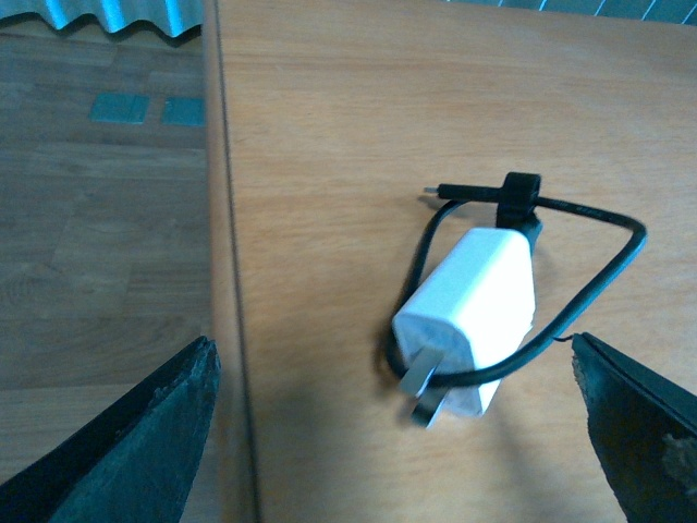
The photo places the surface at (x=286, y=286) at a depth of 15.9 cm.
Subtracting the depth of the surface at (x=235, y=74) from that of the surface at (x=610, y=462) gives -16.1 cm.
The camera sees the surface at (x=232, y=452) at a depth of 12.3 cm.
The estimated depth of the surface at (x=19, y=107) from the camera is 98.2 cm.
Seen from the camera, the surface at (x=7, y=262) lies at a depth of 73.8 cm.
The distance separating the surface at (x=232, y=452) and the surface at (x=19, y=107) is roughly 119.5 cm.
